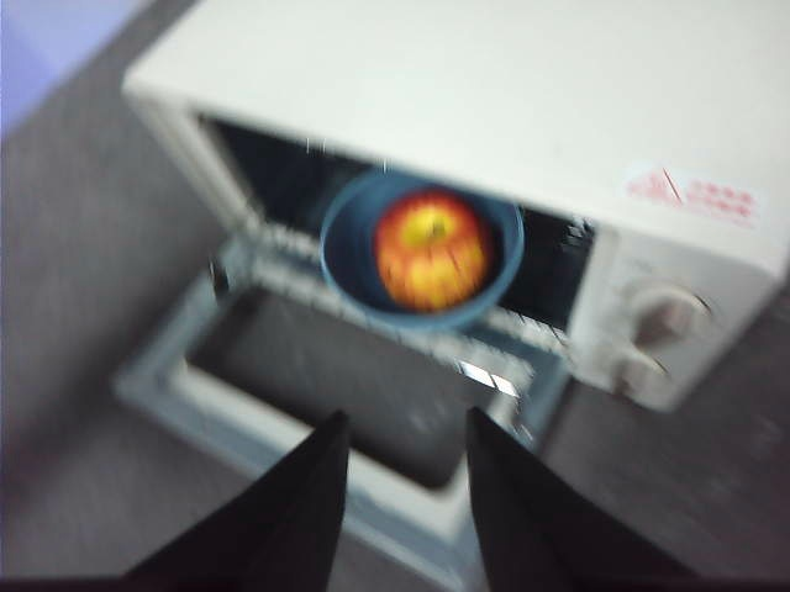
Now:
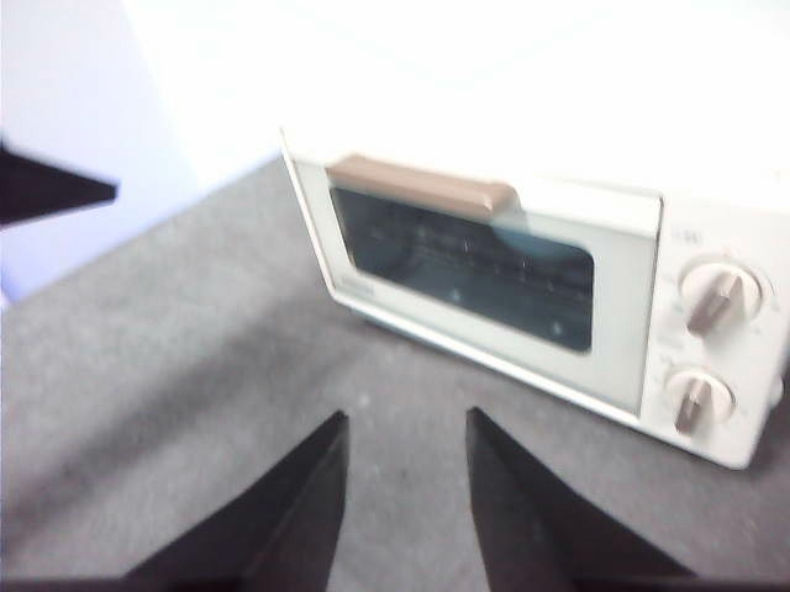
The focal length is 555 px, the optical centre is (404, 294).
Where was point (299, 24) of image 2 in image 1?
out of view
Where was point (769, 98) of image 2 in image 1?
[727, 47]
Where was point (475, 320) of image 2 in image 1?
hidden
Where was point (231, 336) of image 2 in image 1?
[130, 295]
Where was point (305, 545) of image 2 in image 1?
on the gripper
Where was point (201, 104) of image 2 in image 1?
out of view
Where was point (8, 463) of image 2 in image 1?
out of view
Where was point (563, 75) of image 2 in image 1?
out of view
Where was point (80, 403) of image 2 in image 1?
out of view
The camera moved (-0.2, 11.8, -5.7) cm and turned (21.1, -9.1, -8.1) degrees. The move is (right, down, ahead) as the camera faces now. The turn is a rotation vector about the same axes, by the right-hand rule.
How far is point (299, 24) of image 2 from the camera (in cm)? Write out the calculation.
In image 1: out of view, so can't triangulate
Depth: about 86.6 cm
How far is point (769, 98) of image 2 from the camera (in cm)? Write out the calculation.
In image 1: (727, 47)
Lens distortion: small
Corrected for the turn = (727, 47) rotated by (-21.1, 9.1, 8.1) degrees = (845, 306)
Shift in y = 306 - 98 = 208 px
Pixels from centre = 306 - 294 = 12 px
Depth = (focal length * move down - pixels from centre * move ahead) / shift = (555 * 11.8 - 12 * (-5.7)) / 208 = (6549 - (-68.4)) / 208 = 6617.4 / 208 = 31.8 cm
